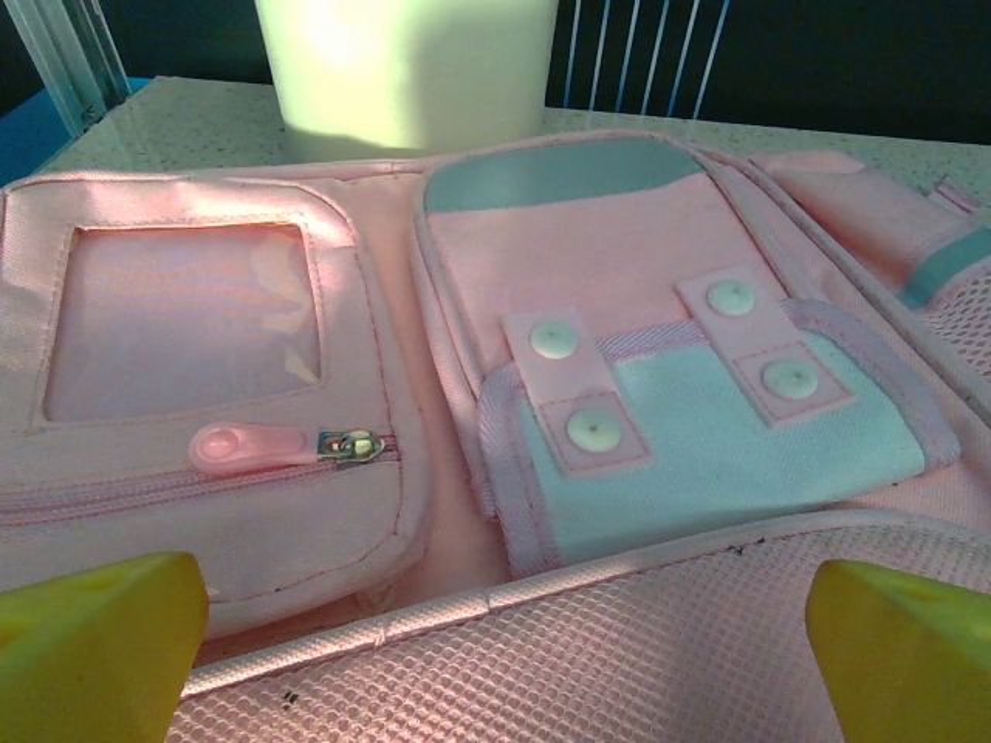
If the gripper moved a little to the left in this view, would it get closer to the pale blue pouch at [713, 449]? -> no
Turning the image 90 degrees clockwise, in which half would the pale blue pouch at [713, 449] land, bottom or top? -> bottom
